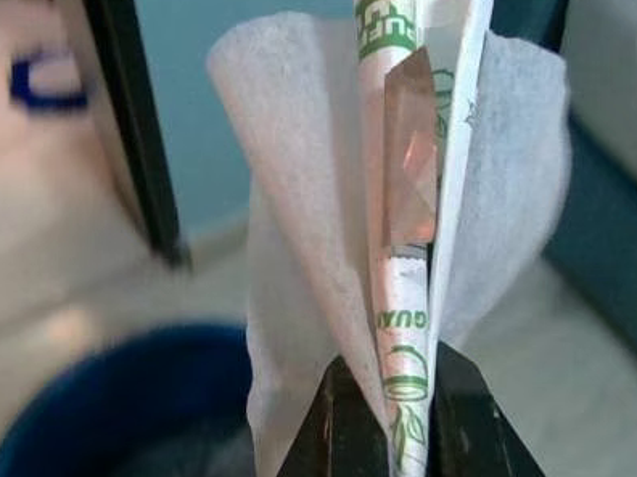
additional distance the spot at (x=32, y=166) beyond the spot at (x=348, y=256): 33.3 inches
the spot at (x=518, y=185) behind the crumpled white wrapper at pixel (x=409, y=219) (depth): 0.8 inches
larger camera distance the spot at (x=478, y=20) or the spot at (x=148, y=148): the spot at (x=148, y=148)
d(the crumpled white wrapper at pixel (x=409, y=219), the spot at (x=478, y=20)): 1.3 inches
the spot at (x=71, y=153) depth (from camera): 37.4 inches
